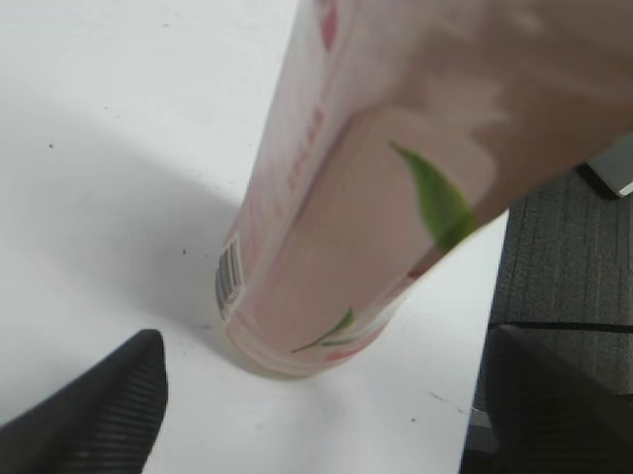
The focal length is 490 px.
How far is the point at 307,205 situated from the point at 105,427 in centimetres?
5.4

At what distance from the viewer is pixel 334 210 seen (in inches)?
3.78

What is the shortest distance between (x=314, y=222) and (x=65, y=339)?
0.386 ft

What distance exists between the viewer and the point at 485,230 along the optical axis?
248 mm

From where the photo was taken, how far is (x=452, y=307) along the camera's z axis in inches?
8.68

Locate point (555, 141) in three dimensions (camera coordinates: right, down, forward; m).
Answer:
(0.035, -0.011, 0.071)

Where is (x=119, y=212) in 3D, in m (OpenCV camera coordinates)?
(-0.080, -0.003, 0.199)

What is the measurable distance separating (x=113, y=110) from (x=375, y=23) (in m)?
0.19

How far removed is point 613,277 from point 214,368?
1.19 meters

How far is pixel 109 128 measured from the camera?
218 millimetres

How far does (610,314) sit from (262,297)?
1156 millimetres

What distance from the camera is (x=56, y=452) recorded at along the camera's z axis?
0.228 feet

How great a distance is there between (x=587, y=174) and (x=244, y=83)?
1.27 metres

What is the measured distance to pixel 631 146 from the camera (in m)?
1.19

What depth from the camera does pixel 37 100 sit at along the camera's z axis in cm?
21.5

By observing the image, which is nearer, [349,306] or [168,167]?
[349,306]

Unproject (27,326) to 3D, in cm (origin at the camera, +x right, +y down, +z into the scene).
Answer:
(-10.0, 3.7, 17.0)

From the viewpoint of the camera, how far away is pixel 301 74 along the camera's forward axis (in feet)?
0.29

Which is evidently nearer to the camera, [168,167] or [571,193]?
[168,167]

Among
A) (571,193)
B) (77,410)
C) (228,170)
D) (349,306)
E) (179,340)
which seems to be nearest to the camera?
(77,410)

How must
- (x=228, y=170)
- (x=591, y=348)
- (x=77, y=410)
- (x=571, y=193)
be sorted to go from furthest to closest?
(x=571, y=193) > (x=591, y=348) > (x=228, y=170) > (x=77, y=410)

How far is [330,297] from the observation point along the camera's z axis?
0.12m
